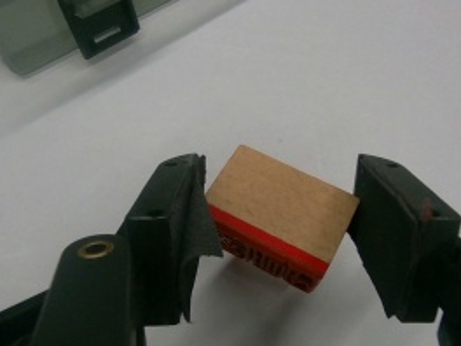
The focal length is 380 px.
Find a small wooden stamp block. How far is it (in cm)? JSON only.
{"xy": [278, 203], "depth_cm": 10.0}
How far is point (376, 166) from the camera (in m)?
0.098
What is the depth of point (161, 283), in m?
0.079
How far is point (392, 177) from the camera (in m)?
0.093
